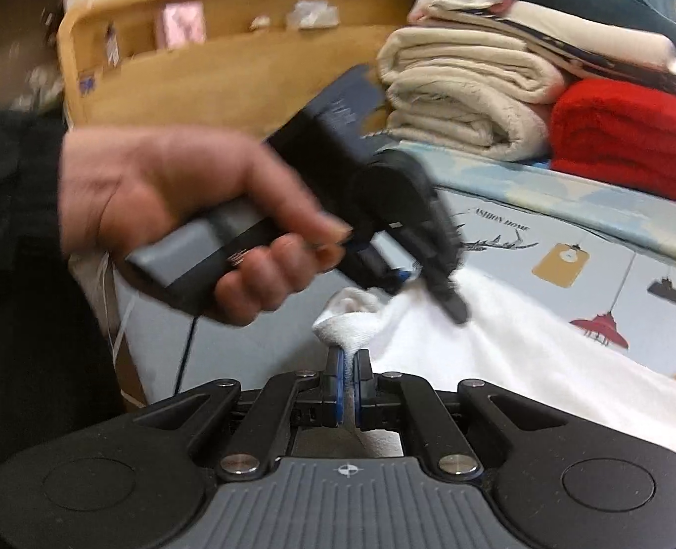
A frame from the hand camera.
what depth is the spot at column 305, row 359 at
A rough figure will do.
40 cm.
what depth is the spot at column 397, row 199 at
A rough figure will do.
23 cm.
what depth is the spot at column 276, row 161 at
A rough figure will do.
20 cm.
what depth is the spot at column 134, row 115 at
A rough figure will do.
79 cm.
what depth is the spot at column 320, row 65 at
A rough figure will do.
104 cm.
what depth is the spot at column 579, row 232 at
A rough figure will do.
54 cm.
